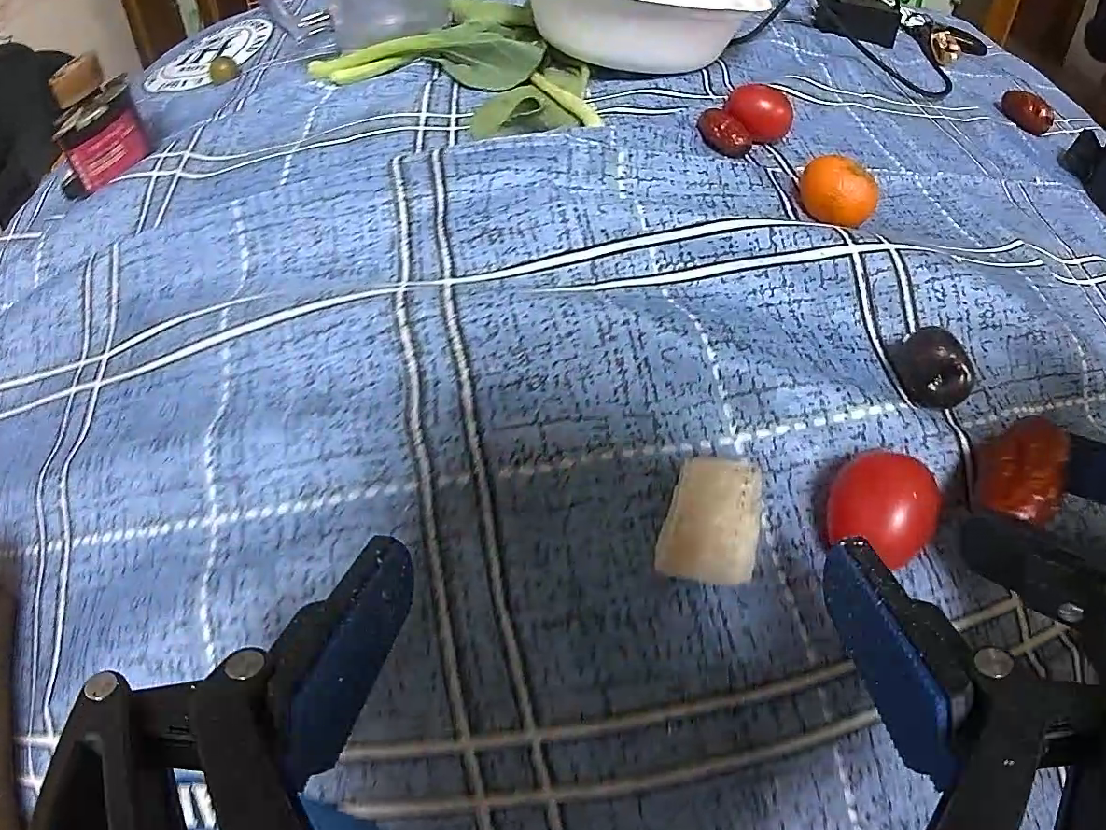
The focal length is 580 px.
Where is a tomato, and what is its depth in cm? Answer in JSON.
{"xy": [884, 507], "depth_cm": 12.4}
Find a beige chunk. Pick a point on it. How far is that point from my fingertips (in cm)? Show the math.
Where the fingertips would meet: at (618, 532), depth: about 13.1 cm
Beige chunk: at (711, 521), depth: about 11.9 cm
Ahead = object depth - fingertip depth = 11.9 - 13.1 = -1.2 cm
Right of the fingertips: about 2.0 cm
Down from the fingertips: about -0.5 cm
Straight-line distance = sqrt(ahead^2 + right^2 + down^2) = sqrt((-1.2)^2 + 2.0^2 + (-0.5)^2) = 2.4 cm
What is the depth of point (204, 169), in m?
0.23
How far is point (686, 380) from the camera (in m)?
0.16
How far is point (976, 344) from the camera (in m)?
0.18
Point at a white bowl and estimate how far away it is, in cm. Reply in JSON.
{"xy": [623, 35], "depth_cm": 25.3}
